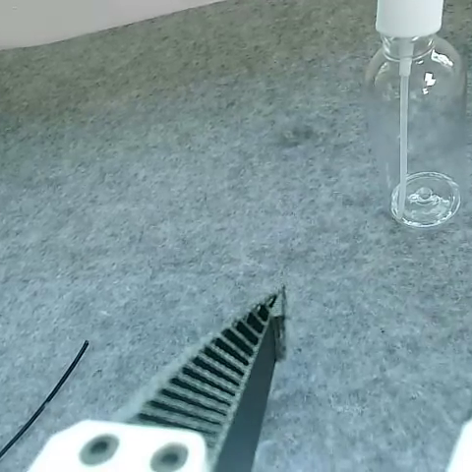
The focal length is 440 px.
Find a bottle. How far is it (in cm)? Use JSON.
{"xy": [417, 73], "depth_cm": 16.7}
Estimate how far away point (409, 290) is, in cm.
21.7
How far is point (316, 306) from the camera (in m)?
0.227
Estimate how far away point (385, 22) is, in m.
0.155
